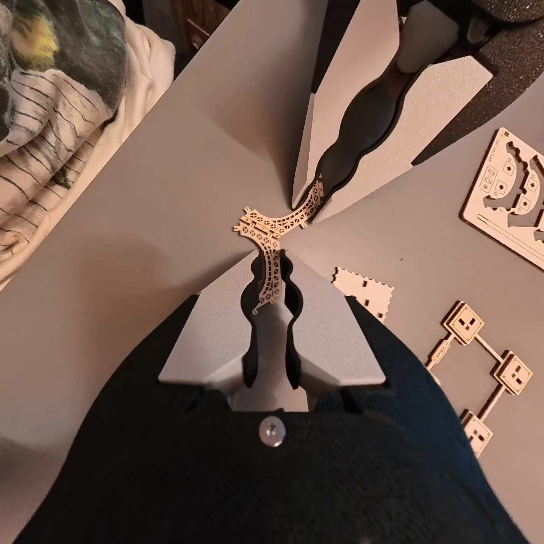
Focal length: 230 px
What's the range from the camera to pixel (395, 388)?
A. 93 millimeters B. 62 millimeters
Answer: B
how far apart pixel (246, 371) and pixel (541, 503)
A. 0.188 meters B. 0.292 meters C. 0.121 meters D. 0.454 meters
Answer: B
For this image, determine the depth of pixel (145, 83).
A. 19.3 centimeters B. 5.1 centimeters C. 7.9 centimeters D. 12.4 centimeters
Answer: A
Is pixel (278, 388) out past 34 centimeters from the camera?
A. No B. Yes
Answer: A
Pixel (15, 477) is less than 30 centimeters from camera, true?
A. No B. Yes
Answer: B
